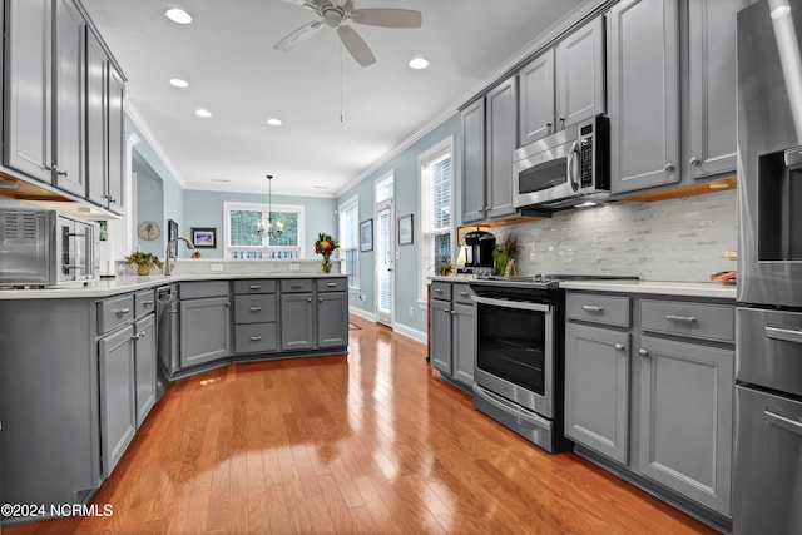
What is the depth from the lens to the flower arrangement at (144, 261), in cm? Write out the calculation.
Edge pixels: (126, 263), (162, 263)
Physical size across the view: about 31.8 cm
Size in the image = 162 - 126 = 36 px
Focal length: about 430 px
Distance = focal length * physical size / size in the image = 430 * 31.8 / 36 = 379.8 cm
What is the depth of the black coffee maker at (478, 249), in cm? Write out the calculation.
Edge pixels: (480, 229), (480, 273)
Physical size across the view: about 36.9 cm
Size in the image = 273 - 229 = 44 px
Distance = focal length * physical size / size in the image = 430 * 36.9 / 44 = 360.6 cm
